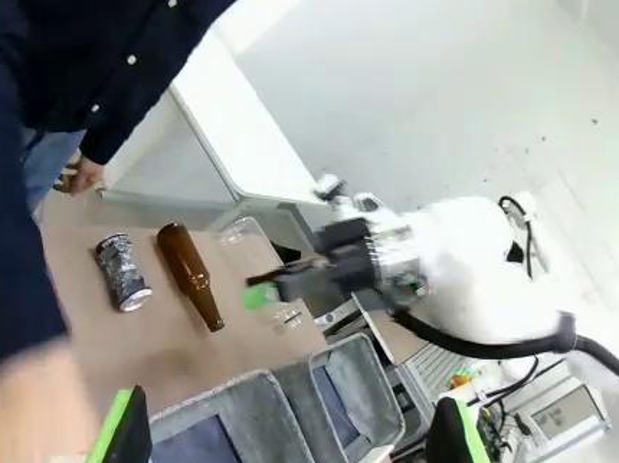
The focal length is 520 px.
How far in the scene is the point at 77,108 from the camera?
645mm

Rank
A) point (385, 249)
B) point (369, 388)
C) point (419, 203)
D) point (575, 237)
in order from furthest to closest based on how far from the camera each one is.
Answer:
point (419, 203) → point (575, 237) → point (369, 388) → point (385, 249)

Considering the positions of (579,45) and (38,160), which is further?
(579,45)

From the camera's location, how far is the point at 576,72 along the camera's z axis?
9.872 feet

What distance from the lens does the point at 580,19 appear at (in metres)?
2.99

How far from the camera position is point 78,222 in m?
2.05

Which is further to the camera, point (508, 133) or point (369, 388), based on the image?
point (508, 133)

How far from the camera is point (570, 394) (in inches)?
97.16

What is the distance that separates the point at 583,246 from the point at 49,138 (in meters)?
3.05

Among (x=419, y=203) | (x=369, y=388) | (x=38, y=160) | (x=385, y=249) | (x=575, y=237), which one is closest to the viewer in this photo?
(x=385, y=249)

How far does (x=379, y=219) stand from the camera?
2.088 ft

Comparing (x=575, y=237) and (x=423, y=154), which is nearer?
(x=575, y=237)

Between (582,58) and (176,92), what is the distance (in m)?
2.81

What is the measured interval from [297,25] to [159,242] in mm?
1708

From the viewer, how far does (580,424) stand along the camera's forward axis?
1.80 meters

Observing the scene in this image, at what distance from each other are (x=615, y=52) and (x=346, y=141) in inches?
76.82

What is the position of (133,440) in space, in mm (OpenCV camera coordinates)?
(-42, 50, 113)

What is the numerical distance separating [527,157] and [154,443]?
3108mm

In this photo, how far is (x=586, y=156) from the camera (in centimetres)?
296.9

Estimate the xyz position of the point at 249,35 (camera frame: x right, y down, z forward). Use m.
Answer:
(-0.251, -0.885, 2.226)

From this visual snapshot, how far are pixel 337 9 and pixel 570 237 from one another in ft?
6.38

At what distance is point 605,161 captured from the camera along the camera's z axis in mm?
2911

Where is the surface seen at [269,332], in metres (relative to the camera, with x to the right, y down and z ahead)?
(-0.074, 0.192, 0.975)
